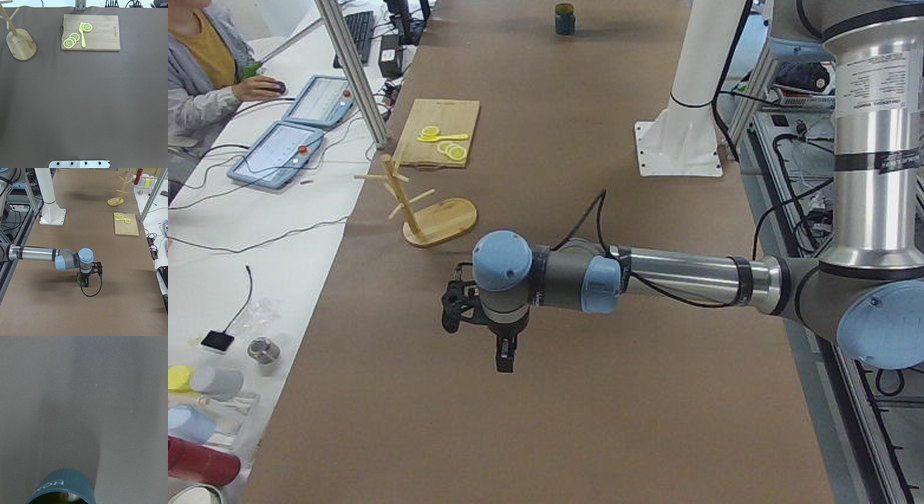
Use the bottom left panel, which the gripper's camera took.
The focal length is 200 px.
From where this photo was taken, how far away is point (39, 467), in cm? 28.6 centimetres
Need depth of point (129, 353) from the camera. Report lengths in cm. 28.8 centimetres
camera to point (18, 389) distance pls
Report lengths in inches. 11.3 inches
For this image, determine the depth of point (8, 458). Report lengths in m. 0.286 metres
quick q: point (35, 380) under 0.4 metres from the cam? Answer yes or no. Yes
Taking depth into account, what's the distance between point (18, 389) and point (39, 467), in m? 0.114 metres
